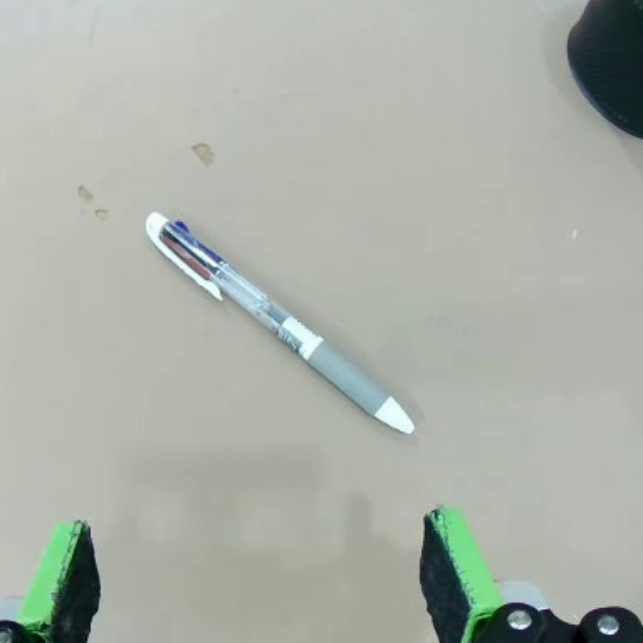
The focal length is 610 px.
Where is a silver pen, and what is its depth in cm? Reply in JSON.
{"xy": [168, 237], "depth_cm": 25.6}
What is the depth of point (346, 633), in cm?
23.3
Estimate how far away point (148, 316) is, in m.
0.259
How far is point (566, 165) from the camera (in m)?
0.240
